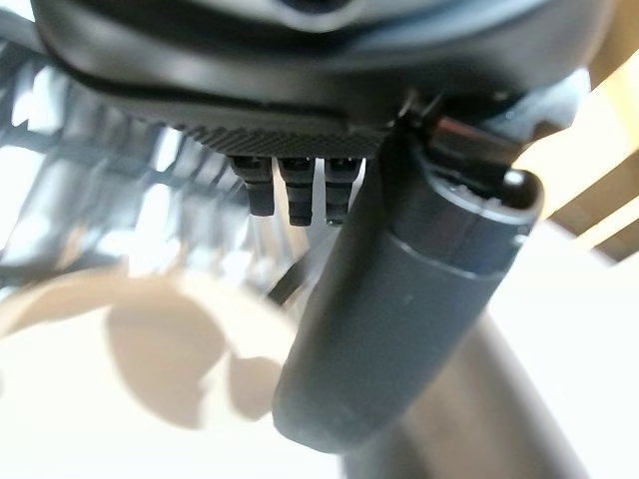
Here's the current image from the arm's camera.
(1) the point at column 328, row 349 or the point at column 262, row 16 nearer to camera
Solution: The point at column 262, row 16
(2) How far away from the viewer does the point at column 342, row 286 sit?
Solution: ~0.065m
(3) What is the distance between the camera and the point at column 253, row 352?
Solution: ~0.224m
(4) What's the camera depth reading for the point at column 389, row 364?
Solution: ~0.067m
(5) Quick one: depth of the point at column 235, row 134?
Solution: ~0.066m
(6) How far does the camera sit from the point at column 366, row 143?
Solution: ~0.067m
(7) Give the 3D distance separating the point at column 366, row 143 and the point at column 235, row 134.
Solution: ~0.029m
